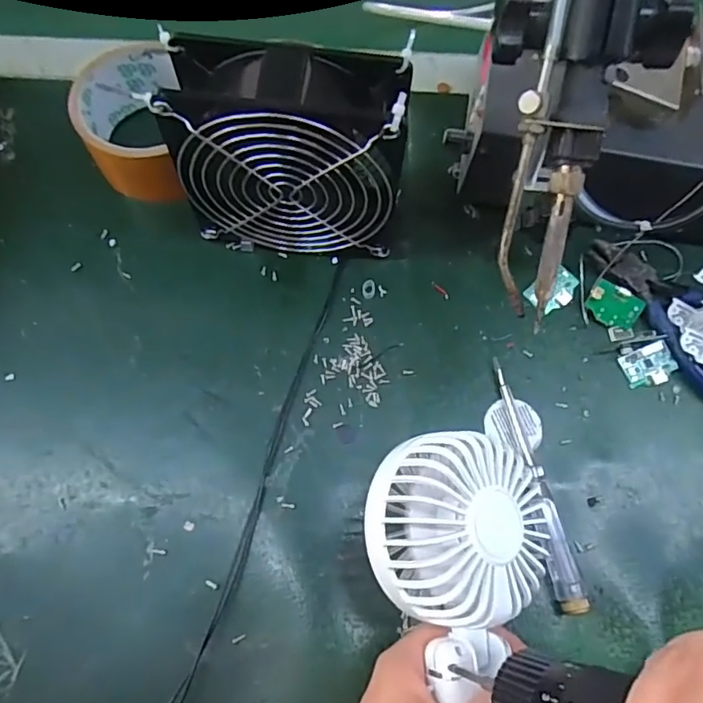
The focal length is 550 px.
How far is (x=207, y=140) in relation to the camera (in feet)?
0.888

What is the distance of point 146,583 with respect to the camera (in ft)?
0.948

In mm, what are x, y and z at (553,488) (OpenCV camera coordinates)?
(113, 77, 311)

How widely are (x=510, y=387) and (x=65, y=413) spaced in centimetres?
26.0

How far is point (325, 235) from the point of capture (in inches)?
13.01

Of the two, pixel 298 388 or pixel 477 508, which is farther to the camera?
pixel 298 388

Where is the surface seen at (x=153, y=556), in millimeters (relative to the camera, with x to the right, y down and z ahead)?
(-105, 109, 294)

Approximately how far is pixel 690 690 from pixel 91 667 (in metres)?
0.265

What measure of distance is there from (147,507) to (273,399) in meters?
0.090

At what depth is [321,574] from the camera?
293 mm

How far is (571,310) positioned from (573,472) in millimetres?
101

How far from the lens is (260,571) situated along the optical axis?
0.291m

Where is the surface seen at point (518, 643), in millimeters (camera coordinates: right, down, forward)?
(78, 135, 257)

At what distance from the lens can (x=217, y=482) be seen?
0.310 meters

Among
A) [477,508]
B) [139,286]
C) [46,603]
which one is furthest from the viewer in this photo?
[139,286]

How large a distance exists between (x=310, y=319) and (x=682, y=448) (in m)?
0.233

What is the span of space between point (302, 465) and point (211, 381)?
0.074m

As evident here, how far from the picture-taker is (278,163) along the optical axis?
0.286m

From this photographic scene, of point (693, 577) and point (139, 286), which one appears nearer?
point (693, 577)

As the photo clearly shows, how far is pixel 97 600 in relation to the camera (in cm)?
28.7

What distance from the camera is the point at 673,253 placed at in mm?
362

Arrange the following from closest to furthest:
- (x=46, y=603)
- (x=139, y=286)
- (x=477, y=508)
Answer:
(x=477, y=508) < (x=46, y=603) < (x=139, y=286)

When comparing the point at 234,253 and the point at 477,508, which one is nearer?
the point at 477,508
